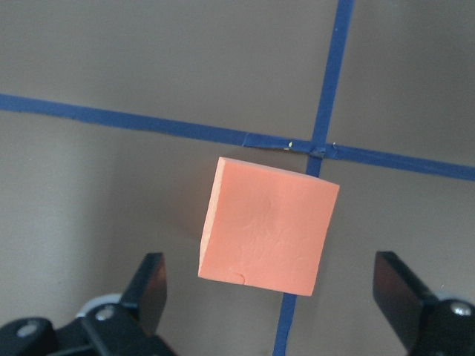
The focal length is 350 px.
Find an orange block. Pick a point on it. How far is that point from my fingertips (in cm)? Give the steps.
Where the fingertips would meet: pixel (268, 261), depth ≈ 15.9 cm
Orange block: pixel (269, 214), depth ≈ 17.4 cm
Ahead = object depth − fingertip depth = 17.4 − 15.9 = 1.5 cm
Right of the fingertips ≈ 0.2 cm
Down from the fingertips ≈ -2.0 cm
Distance = √(ahead² + right² + down²) = √(1.5² + 0.2² + (-2.0)²) = 2.5 cm
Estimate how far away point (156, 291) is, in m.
0.130
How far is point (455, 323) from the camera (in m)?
0.094
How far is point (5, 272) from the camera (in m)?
0.225
